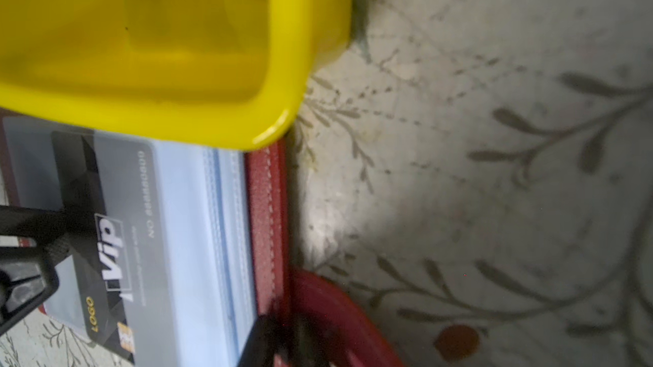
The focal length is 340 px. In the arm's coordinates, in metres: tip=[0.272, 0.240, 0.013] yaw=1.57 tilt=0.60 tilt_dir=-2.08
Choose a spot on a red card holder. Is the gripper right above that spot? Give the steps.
Red card holder: pixel (292, 290)
Where the gripper would land: (288, 335)
Gap right in the image ≈ 0.000 m
Gap up in the image ≈ 0.012 m
Image right, in the arm's axes = (cos(yaw), sin(yaw)) = (cos(1.57), sin(1.57)) = (0.001, 1.000)
Image up, in the arm's axes = (-sin(yaw), cos(yaw)) = (-1.000, 0.001)
Move = gap right × image right + gap up × image up = 0.000 × (0.001, 1.000) + 0.012 × (-1.000, 0.001) = (-0.012, 0.000) m
New position = tip + move = (0.272, 0.240) + (-0.012, 0.000) = (0.260, 0.240) m
Distance to move = √((-0.012)² + 0.000²) = 0.012 m
Lined up (within 0.02 m)? 0.012 < 0.02, so yes
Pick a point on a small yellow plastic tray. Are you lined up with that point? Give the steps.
Small yellow plastic tray: pixel (184, 56)
Where the gripper would land: (288, 335)
Gap right in the image ≈ -0.036 m
Gap up in the image ≈ 0.071 m
Image right, in the arm's axes = (cos(yaw), sin(yaw)) = (cos(1.57), sin(1.57)) = (0.001, 1.000)
Image up, in the arm's axes = (-sin(yaw), cos(yaw)) = (-1.000, 0.001)
Move = gap right × image right + gap up × image up = -0.036 × (0.001, 1.000) + 0.071 × (-1.000, 0.001) = (-0.071, -0.036) m
New position = tip + move = (0.272, 0.240) + (-0.071, -0.036) = (0.201, 0.204) m
Distance to move = √((-0.071)² + (-0.036)²) = 0.080 m
Lined up (within 0.02 m)? 0.080 ≥ 0.02, so no
